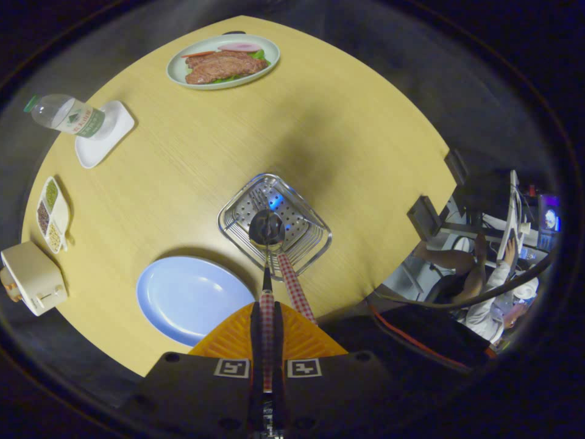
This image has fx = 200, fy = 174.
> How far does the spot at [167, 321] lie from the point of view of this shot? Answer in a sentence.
The spot at [167, 321] sits 26.2 cm from the camera.
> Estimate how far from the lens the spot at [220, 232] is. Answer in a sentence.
Seen from the camera, the spot at [220, 232] lies at a depth of 28.0 cm.
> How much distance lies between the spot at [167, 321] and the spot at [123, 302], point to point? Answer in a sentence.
The spot at [167, 321] and the spot at [123, 302] are 11.2 cm apart.
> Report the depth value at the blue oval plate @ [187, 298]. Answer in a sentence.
The blue oval plate @ [187, 298] has a depth from the camera of 26.9 cm.
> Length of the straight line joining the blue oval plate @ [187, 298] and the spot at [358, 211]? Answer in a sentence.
The estimated distance from the spot at [358, 211] to the blue oval plate @ [187, 298] is 32.0 cm.
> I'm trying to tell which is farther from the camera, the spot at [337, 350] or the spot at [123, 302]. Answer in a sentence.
Between the spot at [337, 350] and the spot at [123, 302], the object deeper in the scene is the spot at [123, 302].
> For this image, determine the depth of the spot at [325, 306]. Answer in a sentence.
From the lens, the spot at [325, 306] is about 31.2 cm away.
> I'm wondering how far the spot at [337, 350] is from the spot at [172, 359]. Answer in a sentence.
Between the spot at [172, 359] and the spot at [337, 350], the distance is 7.7 cm.
